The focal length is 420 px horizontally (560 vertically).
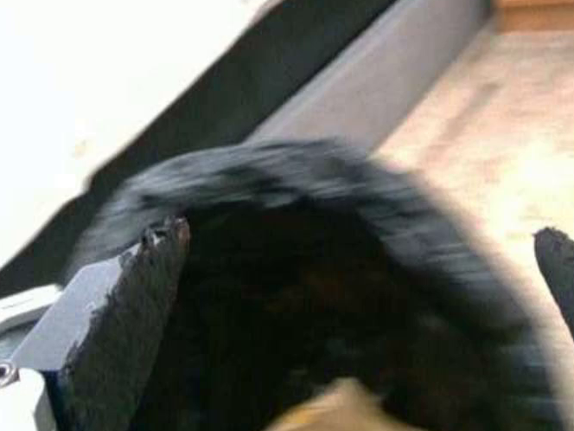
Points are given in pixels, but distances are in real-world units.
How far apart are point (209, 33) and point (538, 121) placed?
633 mm

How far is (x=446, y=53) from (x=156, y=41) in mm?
761

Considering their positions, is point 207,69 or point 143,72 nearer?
point 143,72

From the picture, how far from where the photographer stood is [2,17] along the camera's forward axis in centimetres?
54.9

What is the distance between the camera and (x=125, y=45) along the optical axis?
0.629 meters

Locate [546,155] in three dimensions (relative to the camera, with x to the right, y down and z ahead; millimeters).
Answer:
(471, -82, 726)

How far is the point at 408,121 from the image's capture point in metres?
1.004

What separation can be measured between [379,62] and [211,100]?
40.3 cm

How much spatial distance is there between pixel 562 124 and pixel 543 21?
35.0cm

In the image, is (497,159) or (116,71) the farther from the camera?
(497,159)

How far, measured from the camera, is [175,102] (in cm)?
74.4

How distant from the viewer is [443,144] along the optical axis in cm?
88.5

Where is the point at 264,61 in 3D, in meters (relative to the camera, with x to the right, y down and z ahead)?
(-0.041, -0.223, 0.833)

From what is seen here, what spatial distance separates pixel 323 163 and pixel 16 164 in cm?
52.8

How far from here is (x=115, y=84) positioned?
63.2 centimetres

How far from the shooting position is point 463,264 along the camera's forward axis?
17.2 cm

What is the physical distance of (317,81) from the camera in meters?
0.899

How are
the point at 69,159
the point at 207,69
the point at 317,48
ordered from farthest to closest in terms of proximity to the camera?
the point at 317,48 → the point at 207,69 → the point at 69,159

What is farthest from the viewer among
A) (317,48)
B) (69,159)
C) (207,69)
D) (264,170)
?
(317,48)

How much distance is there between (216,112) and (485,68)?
666 millimetres

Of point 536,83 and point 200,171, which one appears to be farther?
point 536,83

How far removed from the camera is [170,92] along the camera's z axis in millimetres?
689

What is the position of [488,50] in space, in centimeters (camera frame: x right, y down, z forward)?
(52.6, -32.3, 106.5)
